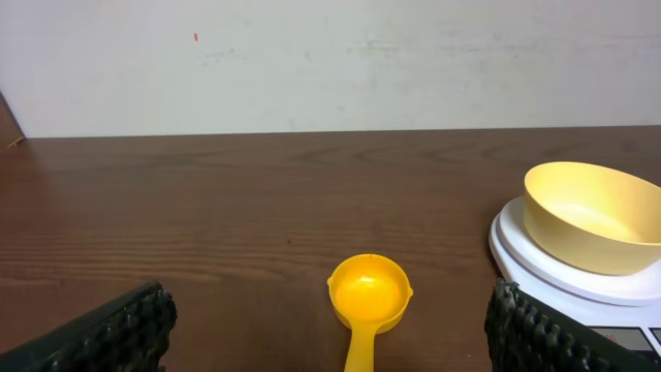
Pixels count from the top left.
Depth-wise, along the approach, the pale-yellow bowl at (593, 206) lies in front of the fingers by 214 millimetres.
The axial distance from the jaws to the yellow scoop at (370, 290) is 150 millimetres.
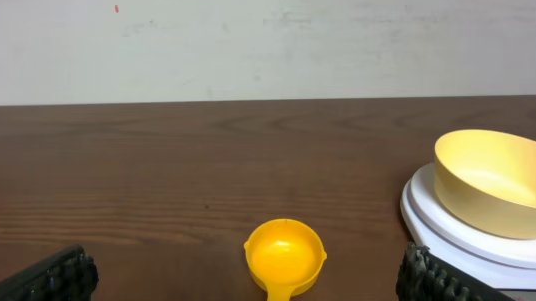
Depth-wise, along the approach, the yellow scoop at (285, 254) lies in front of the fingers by 150 millimetres.
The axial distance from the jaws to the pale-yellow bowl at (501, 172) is 214 millimetres.
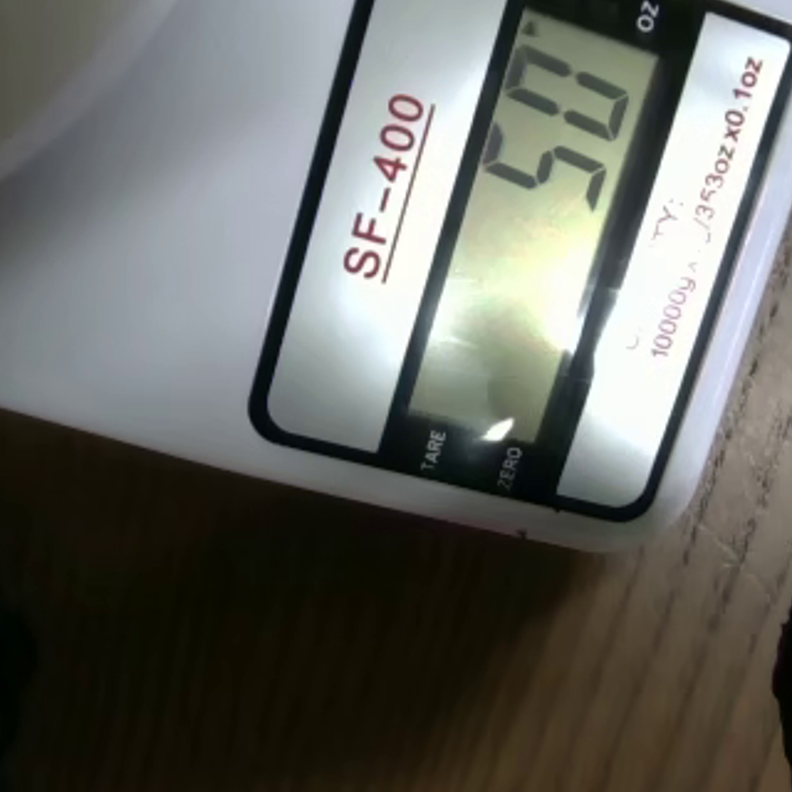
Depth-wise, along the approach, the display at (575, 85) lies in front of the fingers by 33 millimetres.
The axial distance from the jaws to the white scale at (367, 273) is 23 millimetres.
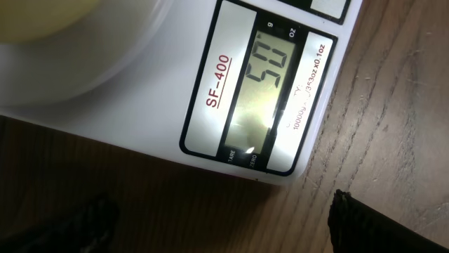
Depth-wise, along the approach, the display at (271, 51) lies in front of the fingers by 33 millimetres.
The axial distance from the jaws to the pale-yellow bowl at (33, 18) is 11 millimetres.
